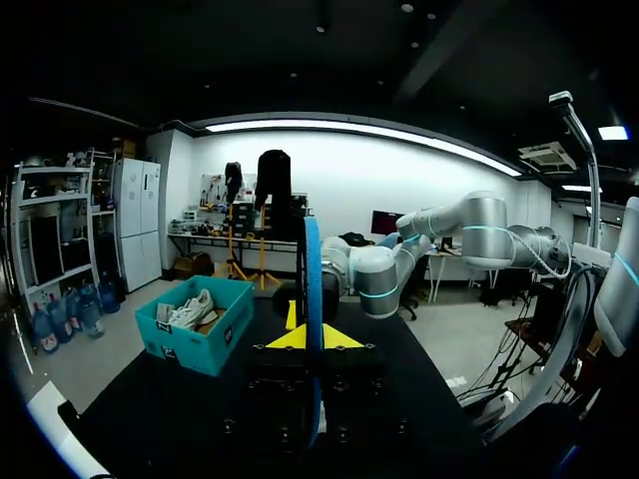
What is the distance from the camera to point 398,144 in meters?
2.99

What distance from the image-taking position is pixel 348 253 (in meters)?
0.51

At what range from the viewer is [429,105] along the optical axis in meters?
2.44

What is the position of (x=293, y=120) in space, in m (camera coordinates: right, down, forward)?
(-0.345, -1.741, 2.572)

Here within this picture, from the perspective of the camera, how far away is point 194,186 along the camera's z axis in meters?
3.23

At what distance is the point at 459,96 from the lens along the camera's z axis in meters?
2.13

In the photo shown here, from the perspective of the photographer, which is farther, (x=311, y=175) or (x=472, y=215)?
(x=311, y=175)

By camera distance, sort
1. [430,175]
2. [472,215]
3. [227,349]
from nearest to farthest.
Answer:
[472,215] → [227,349] → [430,175]

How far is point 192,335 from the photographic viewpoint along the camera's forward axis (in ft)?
1.43

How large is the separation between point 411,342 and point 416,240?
1.302 feet

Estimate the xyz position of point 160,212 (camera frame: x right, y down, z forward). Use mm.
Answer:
(-2561, -532, 2707)

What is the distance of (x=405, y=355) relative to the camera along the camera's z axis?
625 mm

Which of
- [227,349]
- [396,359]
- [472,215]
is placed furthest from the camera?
[396,359]

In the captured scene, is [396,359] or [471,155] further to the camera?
[471,155]

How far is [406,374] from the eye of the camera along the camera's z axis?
52.7 cm

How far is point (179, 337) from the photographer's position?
0.44 m

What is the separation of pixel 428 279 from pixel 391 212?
133.2 centimetres

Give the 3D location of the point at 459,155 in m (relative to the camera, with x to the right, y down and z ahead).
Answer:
(2.571, -1.623, 2.934)

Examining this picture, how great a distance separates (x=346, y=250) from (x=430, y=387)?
0.49 metres

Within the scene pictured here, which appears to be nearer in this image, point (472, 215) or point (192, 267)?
point (472, 215)

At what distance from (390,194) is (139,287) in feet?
13.80

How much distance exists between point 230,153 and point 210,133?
0.63 metres

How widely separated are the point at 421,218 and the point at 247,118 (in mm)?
3082
